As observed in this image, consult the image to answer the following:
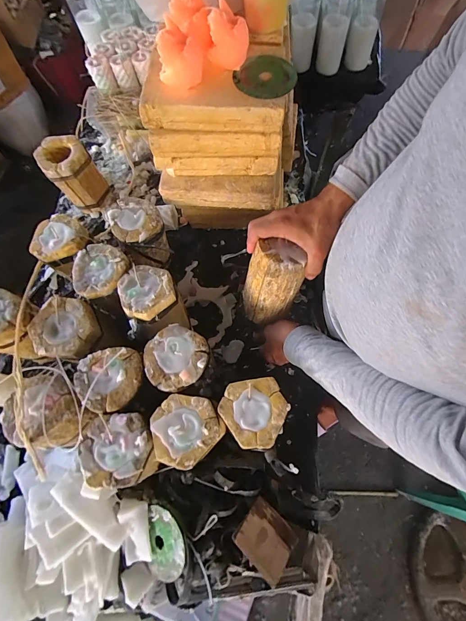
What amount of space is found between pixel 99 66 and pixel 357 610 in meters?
1.717

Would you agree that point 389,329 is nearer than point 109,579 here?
Yes

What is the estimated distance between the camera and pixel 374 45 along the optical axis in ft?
2.514

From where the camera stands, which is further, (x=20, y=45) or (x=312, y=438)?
(x=20, y=45)

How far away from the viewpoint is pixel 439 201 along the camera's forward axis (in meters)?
0.209

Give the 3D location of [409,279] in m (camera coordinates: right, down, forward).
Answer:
(0.147, -0.027, 0.239)

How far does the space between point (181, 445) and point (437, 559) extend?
45.63 inches

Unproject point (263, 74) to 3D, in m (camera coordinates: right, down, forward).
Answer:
(0.047, -0.355, 0.419)

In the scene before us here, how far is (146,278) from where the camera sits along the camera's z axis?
493 millimetres

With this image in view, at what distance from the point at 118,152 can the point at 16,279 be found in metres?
1.249

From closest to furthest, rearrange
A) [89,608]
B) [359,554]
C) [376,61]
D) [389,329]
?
[389,329], [89,608], [376,61], [359,554]

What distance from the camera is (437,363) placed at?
24.5cm

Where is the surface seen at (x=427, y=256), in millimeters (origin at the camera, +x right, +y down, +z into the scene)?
(153, -43, 224)

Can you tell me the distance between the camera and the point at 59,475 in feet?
1.713

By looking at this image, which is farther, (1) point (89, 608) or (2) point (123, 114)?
(2) point (123, 114)

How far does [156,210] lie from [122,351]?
246 mm

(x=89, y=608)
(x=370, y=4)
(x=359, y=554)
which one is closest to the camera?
(x=89, y=608)

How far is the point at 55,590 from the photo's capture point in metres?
0.482

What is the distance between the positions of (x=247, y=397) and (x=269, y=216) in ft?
0.856

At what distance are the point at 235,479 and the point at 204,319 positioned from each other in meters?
0.284

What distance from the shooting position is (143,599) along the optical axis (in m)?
0.485

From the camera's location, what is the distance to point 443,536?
1074mm

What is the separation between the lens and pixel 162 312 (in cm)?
48.9
